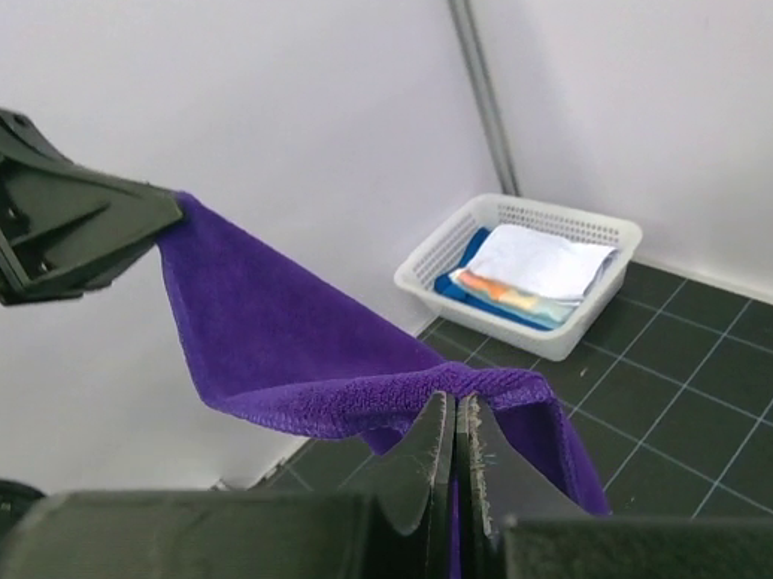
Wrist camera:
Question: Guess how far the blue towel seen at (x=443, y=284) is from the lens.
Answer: 1.027 meters

